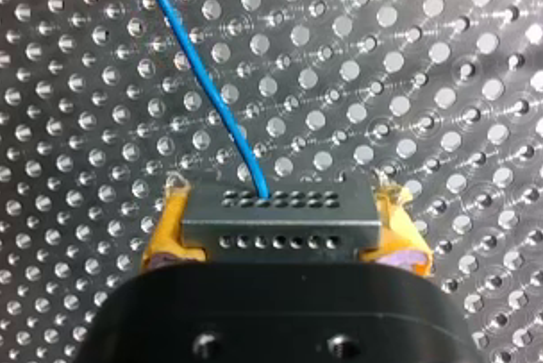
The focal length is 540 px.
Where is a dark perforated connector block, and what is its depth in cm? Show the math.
Pixel: (315, 224)
Edges: (182, 225), (377, 220)
Size in pixels = sqrt((377 - 182)**2 + (225 - 220)**2) = 195 px
Real size ~ 4.1 cm
Distance = focal length * real size / size in pixels = 540 * 4.1 / 195 = 11.4 cm
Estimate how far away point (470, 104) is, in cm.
24.0
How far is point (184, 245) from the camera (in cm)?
11.5
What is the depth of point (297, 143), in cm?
26.3
